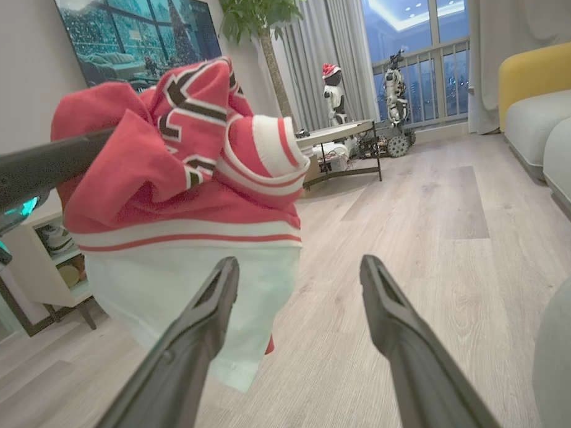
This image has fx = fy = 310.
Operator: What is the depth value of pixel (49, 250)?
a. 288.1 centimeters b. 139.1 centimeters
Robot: b
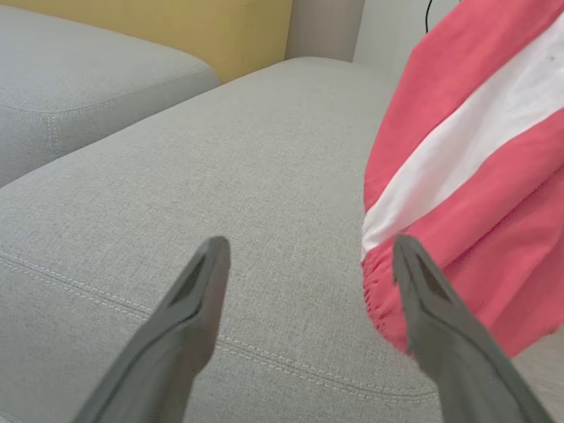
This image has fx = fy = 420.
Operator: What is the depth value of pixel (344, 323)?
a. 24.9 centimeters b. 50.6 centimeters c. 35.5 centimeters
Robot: c
